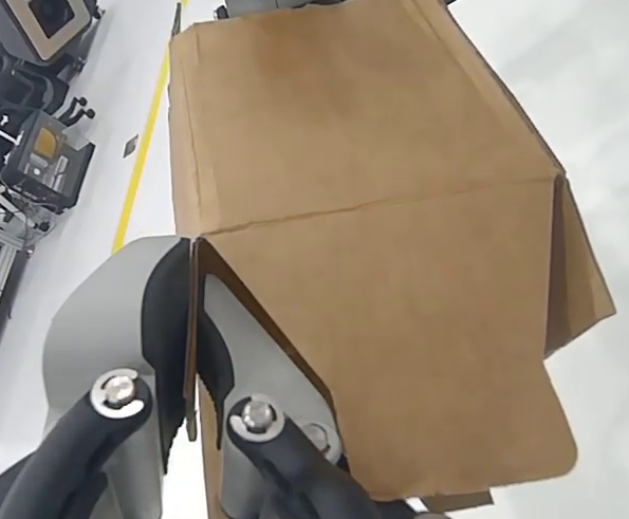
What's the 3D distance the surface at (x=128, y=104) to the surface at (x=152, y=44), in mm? about 449 millimetres
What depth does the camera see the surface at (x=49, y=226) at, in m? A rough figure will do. about 3.01 metres
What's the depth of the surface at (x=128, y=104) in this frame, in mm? about 3001 millimetres
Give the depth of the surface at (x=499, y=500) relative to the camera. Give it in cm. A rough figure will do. about 37 centimetres
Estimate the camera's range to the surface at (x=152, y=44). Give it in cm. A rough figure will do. about 314 centimetres
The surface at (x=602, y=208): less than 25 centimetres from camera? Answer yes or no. no
